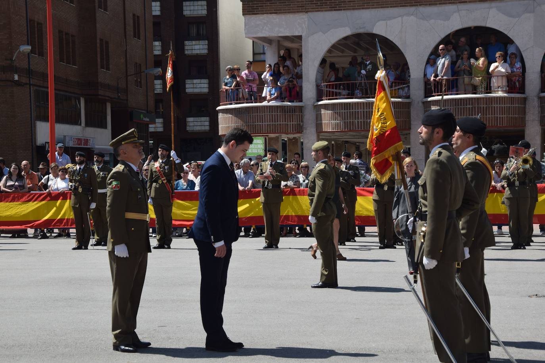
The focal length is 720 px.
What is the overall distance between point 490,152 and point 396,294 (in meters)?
19.7

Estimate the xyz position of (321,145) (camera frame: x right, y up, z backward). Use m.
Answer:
(0.73, 0.54, -10.75)

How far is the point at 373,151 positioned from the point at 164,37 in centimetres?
6107

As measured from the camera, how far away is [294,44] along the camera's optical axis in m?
31.0

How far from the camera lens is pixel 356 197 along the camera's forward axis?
58.5 feet

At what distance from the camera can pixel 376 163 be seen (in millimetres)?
8156

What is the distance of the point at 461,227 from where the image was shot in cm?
635

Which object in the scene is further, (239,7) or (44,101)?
(239,7)

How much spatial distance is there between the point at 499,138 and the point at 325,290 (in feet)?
72.9

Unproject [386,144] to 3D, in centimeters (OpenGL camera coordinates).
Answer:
(126, 41, -799)

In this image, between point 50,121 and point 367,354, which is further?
point 50,121

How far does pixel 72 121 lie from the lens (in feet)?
144

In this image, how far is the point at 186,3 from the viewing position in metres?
67.2

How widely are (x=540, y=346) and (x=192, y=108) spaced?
6278 centimetres

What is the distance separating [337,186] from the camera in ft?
42.2

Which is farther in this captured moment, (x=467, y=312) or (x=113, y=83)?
(x=113, y=83)

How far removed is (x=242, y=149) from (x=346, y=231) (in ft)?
31.4

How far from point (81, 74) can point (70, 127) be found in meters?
3.75

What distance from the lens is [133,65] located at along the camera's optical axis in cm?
5156

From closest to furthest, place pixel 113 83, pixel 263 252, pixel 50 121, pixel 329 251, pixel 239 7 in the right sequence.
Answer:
pixel 329 251 < pixel 263 252 < pixel 50 121 < pixel 113 83 < pixel 239 7

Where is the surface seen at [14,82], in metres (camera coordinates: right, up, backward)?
(-13.14, 5.07, -36.94)

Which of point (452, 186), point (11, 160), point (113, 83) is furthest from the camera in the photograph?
point (113, 83)

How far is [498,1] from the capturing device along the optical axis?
1027 inches
